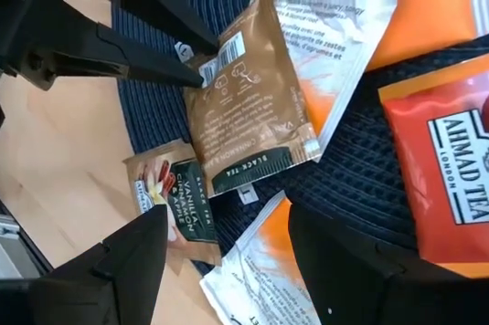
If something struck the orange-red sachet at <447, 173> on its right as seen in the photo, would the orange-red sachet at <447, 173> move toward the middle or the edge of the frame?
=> the middle
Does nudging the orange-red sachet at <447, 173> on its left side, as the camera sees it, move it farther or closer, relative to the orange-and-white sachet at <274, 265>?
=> farther
